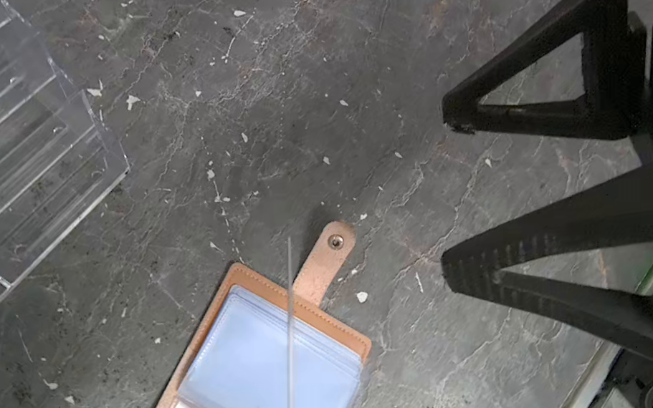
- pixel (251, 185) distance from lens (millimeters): 336
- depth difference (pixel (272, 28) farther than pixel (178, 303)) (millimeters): 98
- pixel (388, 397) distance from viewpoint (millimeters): 311
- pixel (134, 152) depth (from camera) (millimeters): 319
